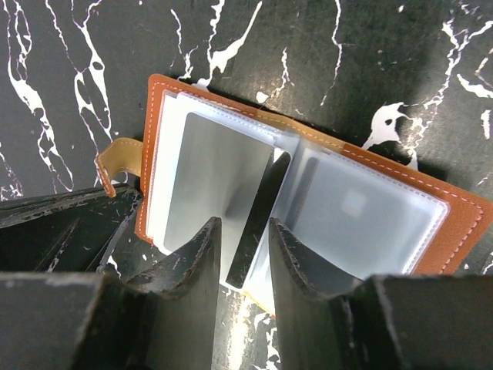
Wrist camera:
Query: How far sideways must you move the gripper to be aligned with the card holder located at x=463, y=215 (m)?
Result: The TCP must translate sideways to align with the card holder located at x=463, y=215, by 0.086 metres right.
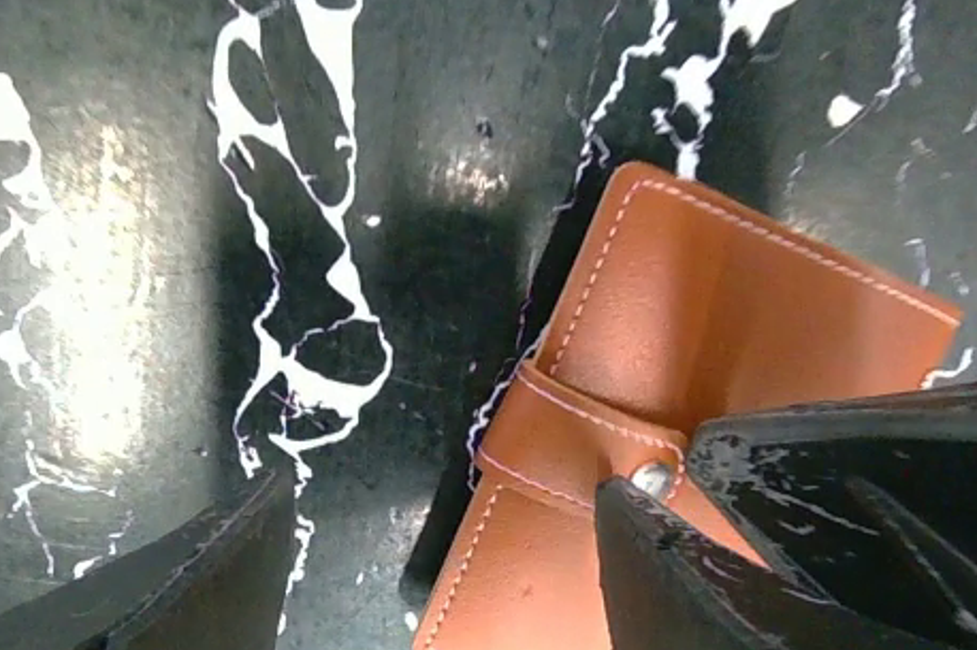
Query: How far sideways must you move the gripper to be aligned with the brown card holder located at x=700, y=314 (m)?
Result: The TCP must translate sideways to align with the brown card holder located at x=700, y=314, by 0.047 metres right.
